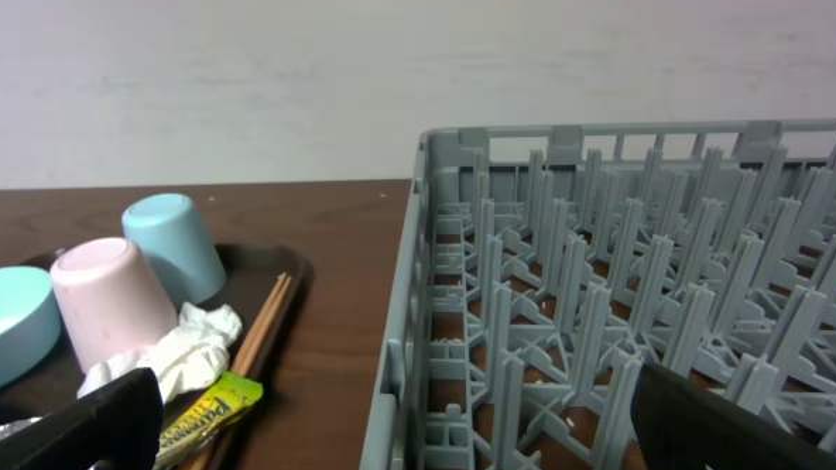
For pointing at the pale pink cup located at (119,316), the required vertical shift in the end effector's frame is down.
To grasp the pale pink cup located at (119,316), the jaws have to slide left.
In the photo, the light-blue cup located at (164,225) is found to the left of the gripper.
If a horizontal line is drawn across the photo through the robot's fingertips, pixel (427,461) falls below it.
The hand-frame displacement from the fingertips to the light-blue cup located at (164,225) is 19.0 cm left, 7.1 cm down and 26.4 cm forward.
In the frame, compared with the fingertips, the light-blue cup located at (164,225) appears higher.
